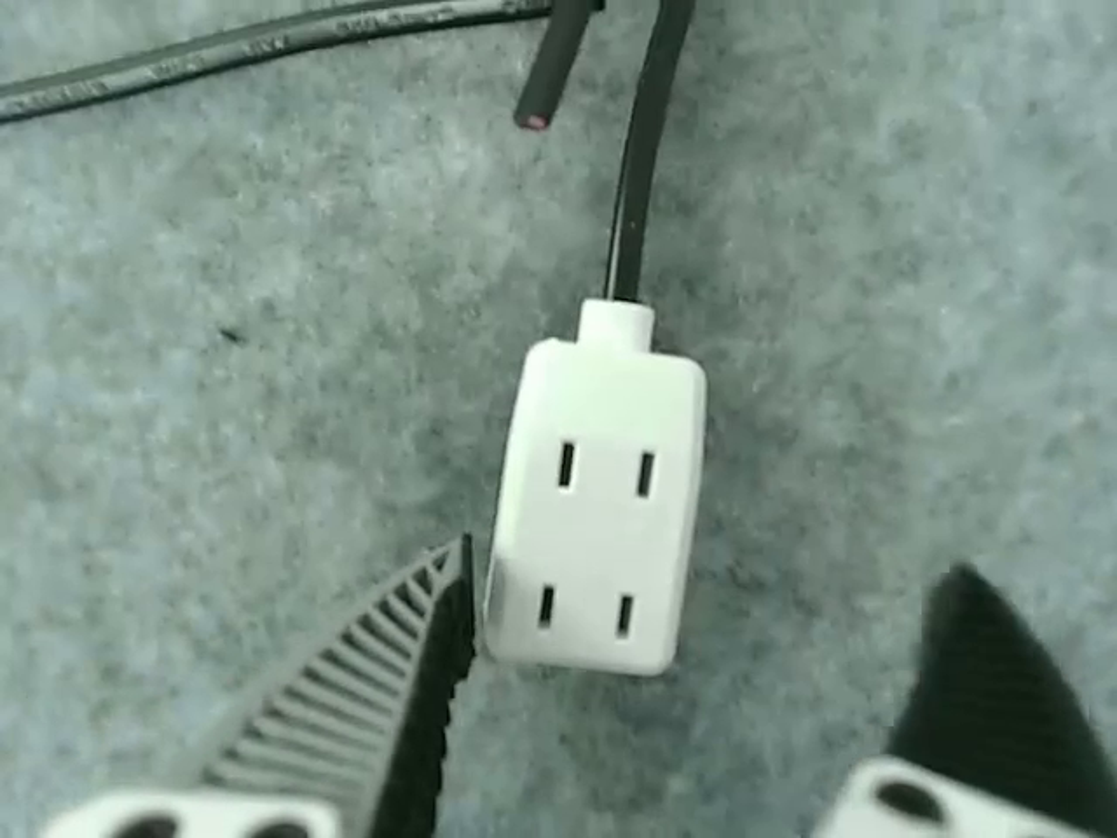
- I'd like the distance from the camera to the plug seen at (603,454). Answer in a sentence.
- It's 11.9 centimetres away.
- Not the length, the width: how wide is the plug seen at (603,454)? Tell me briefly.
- Best guess: 3.0 centimetres.
